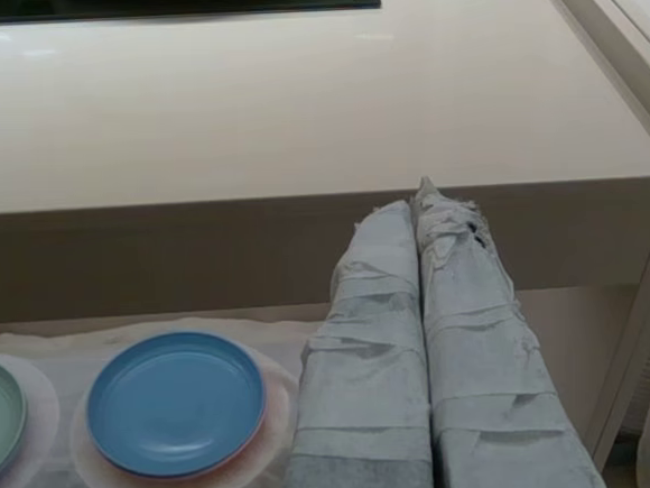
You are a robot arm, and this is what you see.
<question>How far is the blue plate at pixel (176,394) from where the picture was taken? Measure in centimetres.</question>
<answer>Around 81.5 centimetres.</answer>
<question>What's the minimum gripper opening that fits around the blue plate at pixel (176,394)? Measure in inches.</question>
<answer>About 7.6 inches, judging by the image.</answer>
